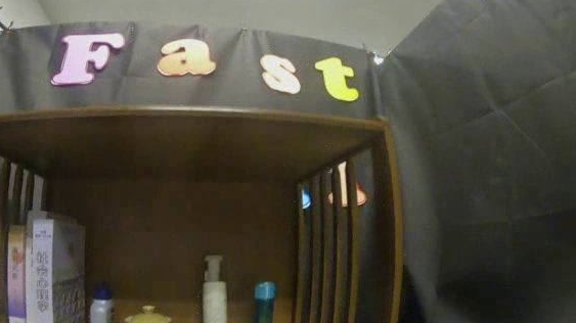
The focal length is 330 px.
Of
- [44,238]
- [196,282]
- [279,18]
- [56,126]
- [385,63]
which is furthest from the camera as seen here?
[279,18]

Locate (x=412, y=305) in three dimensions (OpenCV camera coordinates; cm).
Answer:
(47.7, 52.4, 102.2)

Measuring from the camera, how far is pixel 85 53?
3.792 feet

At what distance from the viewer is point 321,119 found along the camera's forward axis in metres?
0.396

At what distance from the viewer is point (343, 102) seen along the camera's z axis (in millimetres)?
1503

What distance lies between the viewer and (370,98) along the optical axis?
5.167 ft

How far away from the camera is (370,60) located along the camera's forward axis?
1.677 m

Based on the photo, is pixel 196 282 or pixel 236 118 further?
pixel 196 282

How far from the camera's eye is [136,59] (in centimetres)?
123.7

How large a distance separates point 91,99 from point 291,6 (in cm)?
216.0

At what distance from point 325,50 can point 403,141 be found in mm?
671

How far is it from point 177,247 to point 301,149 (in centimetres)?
33.3

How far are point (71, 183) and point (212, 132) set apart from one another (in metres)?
0.391

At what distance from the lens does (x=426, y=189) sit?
116.6 centimetres

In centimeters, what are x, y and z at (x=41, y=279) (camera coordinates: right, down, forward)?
(-32.8, 17.8, 33.5)

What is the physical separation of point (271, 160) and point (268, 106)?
33.29 inches

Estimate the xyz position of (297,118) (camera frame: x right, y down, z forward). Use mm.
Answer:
(13, -57, 385)

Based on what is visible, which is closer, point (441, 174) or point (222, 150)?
point (222, 150)

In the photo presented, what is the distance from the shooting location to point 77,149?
40.9 centimetres

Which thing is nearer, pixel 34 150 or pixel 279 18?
pixel 34 150

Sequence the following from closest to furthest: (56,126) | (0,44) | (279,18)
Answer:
1. (56,126)
2. (0,44)
3. (279,18)

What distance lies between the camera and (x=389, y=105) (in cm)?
149.4

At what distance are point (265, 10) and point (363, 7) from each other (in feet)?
2.805
